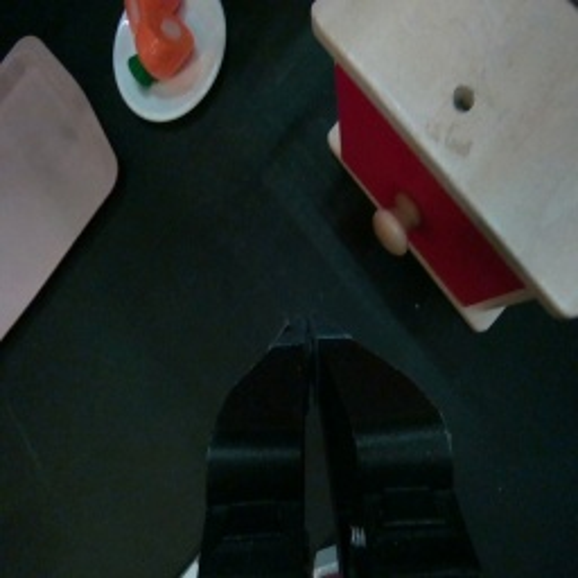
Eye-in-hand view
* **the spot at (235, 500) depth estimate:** 2.8 in
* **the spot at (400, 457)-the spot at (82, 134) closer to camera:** the spot at (400, 457)
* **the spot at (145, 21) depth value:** 10.4 in
